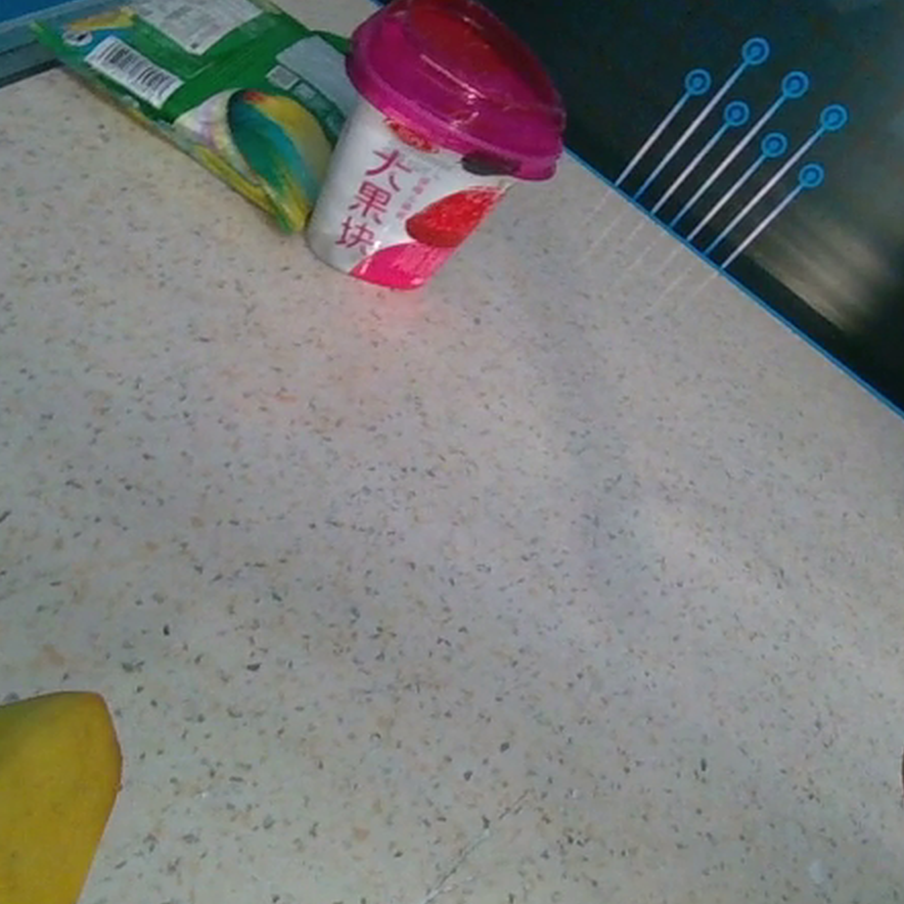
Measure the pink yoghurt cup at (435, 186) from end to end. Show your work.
True span: about 12.8 cm
Edge pixels: (412, 289), (477, 2)
Apparent span = sqrt((477 - 412)^2 + (289 - 2)^2) = 294 px
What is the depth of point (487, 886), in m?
0.25
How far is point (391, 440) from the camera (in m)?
0.33
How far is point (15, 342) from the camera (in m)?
0.27
